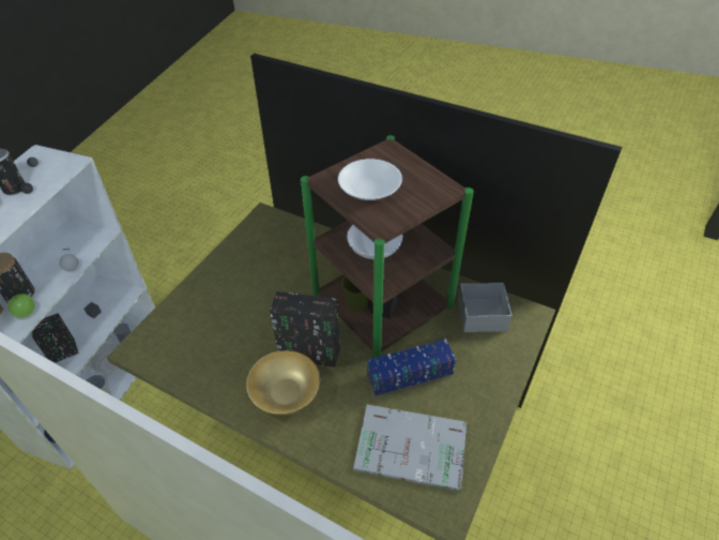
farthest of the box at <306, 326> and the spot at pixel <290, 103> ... The spot at pixel <290, 103>
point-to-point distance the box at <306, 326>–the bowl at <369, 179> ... 39cm
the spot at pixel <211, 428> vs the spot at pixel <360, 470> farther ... The spot at pixel <211, 428>
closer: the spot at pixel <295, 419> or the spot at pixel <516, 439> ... The spot at pixel <295, 419>
